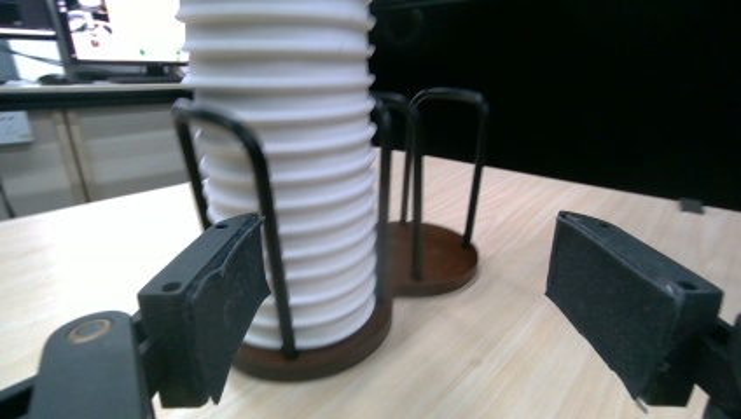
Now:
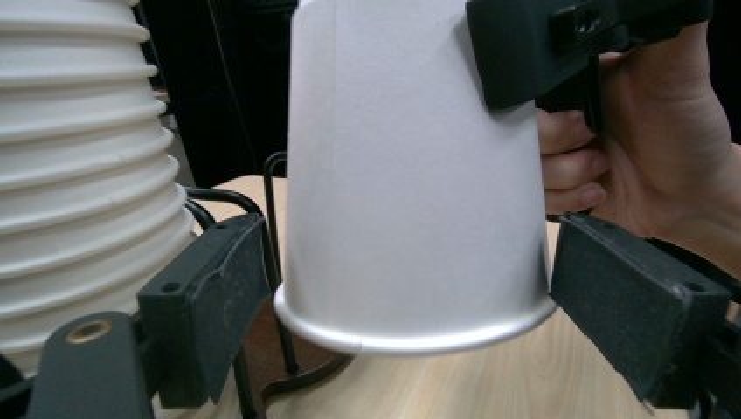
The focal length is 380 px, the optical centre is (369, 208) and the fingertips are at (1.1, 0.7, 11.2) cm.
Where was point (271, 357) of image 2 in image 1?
[399, 264]
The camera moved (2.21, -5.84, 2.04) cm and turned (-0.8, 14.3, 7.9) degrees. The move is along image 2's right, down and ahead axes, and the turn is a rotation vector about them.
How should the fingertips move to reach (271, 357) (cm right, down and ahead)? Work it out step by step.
Same point in image 1: (399, 264)
Lens distortion: small
Without the rotation = (399, 264) rotated by (0.8, -14.3, -7.9) degrees = (311, 261)
Parallax in y = 261 − 357 = -96 px
Pixels from centre = 261 − 208 = 53 px
Depth = (focal length × move down − pixels from centre × move ahead) / parallax = (380 × (-5.84) − 53 × 2.04) / (-96) = (-2219.2 − 108.12) / (-96) = -2327.32 / (-96) = 24.2 cm
Right of the camera = (x − centre x) × depth / focal length = (271 − 369) × 24.2 / 380 = -6.2 cm
Down from the camera = (y − centre y) × depth / focal length = (357 − 208) × 24.2 / 380 = 9.5 cm
From the fingertips = (right, down, depth) − fingertips = (-6.2, 9.5, 24.2) − (1.1, 0.7, 11.2) = (-7.3, 8.8, 13.0) cm
Would the fingertips close on that exact spot? no
